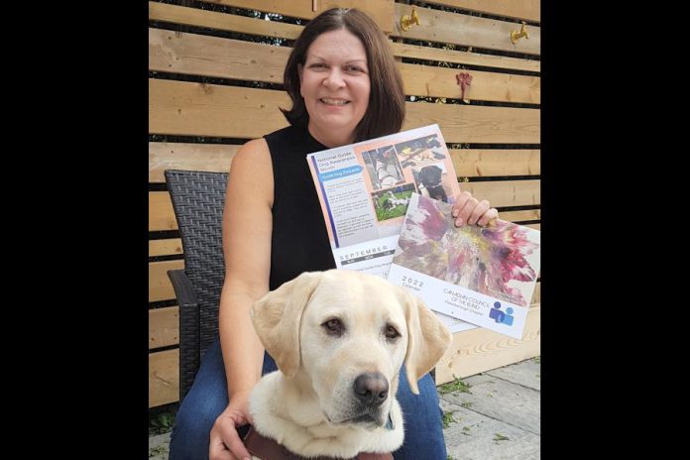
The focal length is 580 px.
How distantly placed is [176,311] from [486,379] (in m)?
2.16

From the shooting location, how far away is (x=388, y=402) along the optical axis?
113 centimetres

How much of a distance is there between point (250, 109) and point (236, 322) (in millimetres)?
1851

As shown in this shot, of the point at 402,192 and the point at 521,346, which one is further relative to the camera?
the point at 521,346

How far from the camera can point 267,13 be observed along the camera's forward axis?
3.20 metres

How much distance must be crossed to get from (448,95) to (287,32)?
1.38 metres

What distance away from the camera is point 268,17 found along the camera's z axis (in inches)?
127

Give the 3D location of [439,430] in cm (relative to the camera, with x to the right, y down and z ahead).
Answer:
(27, 56, 163)

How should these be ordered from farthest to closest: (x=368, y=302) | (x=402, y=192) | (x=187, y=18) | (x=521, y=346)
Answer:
(x=521, y=346) → (x=187, y=18) → (x=402, y=192) → (x=368, y=302)

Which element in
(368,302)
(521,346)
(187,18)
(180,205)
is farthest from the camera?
(521,346)

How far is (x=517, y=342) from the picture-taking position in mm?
4262

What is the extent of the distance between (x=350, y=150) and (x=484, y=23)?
324 cm

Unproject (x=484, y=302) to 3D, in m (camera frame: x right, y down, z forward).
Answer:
(0.34, 0.18, 1.40)

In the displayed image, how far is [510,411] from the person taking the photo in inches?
140

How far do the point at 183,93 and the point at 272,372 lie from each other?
1.91m

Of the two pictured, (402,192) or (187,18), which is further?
(187,18)

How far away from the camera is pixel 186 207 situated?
7.32 feet

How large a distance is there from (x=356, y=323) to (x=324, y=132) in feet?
2.79

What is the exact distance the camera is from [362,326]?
1146 millimetres

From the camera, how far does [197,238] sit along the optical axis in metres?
2.21

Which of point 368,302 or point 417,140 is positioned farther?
point 417,140

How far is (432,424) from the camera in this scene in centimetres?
161

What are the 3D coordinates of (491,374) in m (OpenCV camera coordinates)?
(1.04, 1.02, 4.11)
